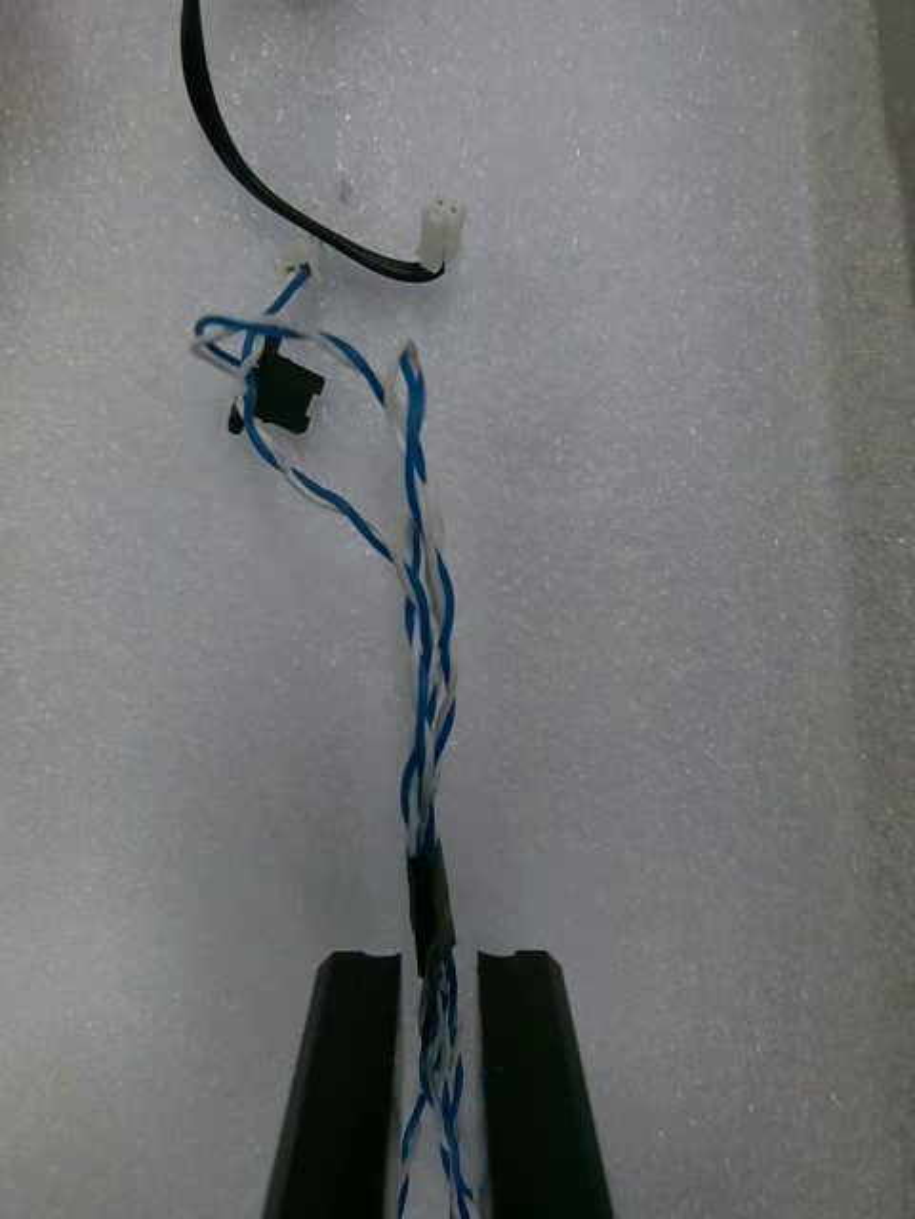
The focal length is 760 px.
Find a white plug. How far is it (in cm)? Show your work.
Position in the image: (445, 239)
Opposite edges: (435, 273), (446, 201)
Size in the image = √((446 − 435)² + (273 − 201)²) = 73 px
Real size ≈ 1.0 cm
Depth = focal length × real size ÷ size in the image = 760 × 1.0 ÷ 73 = 10.4 cm
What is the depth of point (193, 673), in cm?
11.2
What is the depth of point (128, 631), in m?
0.112
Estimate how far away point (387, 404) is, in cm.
10.9
